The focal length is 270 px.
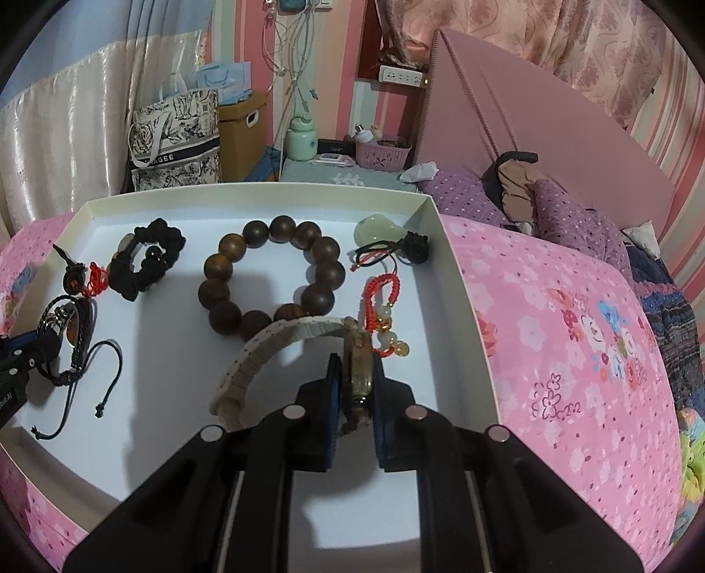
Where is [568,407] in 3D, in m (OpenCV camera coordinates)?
(0.143, 0.078, 0.125)

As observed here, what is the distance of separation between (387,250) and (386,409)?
0.403ft

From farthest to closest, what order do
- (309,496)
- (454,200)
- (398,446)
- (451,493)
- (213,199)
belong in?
(454,200)
(213,199)
(309,496)
(398,446)
(451,493)

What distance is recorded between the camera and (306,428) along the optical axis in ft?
0.234

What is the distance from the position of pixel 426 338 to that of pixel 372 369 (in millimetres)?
68

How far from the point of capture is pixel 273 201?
192mm

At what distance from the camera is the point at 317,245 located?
0.561 ft

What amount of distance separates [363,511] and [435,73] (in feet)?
3.187

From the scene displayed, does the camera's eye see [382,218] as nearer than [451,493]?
No

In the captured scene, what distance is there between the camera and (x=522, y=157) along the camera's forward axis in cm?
77.0

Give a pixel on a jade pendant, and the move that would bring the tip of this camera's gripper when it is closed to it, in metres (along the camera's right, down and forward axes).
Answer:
(379, 227), offset (0.019, -0.082, 0.067)

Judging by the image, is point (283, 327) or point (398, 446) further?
point (283, 327)

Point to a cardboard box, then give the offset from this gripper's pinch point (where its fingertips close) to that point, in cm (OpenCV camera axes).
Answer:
(243,132), offset (-33.9, -51.9, 55.6)

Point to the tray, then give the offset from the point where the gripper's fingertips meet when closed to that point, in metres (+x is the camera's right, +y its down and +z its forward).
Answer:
(467, 309), offset (0.061, -0.026, 0.008)

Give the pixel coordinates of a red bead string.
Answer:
(384,304)

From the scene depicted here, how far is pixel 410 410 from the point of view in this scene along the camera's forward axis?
0.249ft

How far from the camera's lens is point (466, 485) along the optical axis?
0.150 feet

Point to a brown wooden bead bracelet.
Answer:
[229,265]

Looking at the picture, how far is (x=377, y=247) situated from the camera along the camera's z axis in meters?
0.189

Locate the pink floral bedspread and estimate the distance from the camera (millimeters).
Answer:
(573, 353), 149 millimeters

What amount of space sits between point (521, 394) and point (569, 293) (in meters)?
0.125

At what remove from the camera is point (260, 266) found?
175 millimetres

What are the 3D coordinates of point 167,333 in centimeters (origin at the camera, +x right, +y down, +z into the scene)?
(-11.4, 2.7, 13.7)
